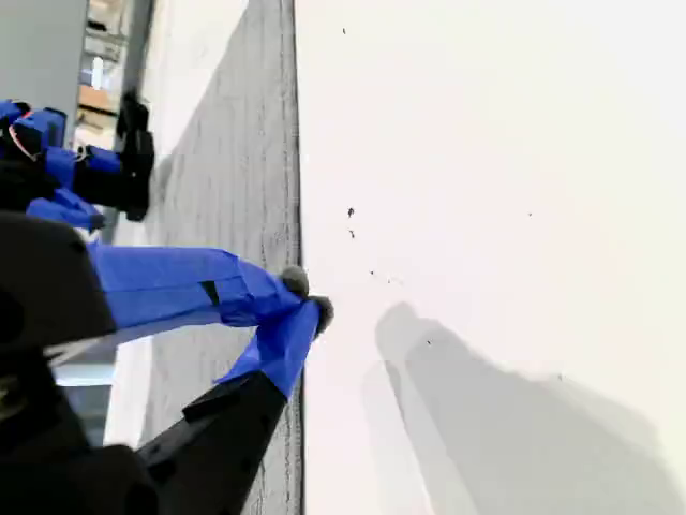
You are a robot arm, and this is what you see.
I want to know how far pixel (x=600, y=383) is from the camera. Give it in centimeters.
About 9 centimeters from the camera.
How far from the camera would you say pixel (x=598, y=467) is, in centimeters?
Around 9 centimeters.
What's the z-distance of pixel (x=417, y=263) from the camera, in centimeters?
The camera is 14 centimeters from pixel (x=417, y=263).
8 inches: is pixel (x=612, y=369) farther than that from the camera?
no
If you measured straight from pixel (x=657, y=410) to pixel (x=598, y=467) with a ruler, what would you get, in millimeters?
approx 16 millimeters
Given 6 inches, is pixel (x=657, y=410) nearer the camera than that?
yes
